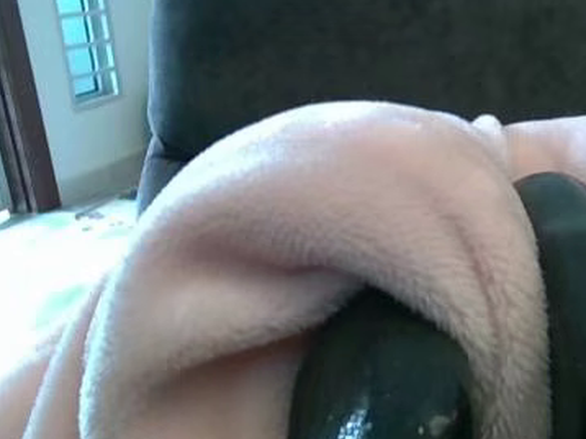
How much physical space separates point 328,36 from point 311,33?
0.050ft

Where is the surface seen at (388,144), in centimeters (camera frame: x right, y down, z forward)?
(1.0, -0.8, 6.6)

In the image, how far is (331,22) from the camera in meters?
0.546

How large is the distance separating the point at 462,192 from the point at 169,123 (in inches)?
23.88

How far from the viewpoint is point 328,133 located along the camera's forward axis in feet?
0.222

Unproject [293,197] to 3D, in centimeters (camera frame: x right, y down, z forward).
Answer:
(0.0, -0.2, 6.3)

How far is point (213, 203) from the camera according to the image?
0.066m

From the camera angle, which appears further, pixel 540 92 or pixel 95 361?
pixel 540 92

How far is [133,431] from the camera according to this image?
68mm

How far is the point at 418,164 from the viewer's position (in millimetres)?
65

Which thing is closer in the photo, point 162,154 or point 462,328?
point 462,328

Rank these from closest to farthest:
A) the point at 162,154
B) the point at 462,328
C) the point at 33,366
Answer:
the point at 462,328
the point at 33,366
the point at 162,154

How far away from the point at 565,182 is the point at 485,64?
0.447m

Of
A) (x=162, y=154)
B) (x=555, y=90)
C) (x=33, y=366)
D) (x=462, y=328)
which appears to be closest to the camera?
(x=462, y=328)

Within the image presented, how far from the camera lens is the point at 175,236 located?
0.220ft

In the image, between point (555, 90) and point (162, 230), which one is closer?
point (162, 230)

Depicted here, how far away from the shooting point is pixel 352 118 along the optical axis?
0.230 ft

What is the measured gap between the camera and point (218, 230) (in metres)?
0.065

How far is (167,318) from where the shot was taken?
6.6 centimetres

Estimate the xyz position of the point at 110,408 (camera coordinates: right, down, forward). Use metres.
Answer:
(-0.018, 0.019, 0.068)

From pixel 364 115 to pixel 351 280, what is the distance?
0.061 feet

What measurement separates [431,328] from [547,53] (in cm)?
48.0
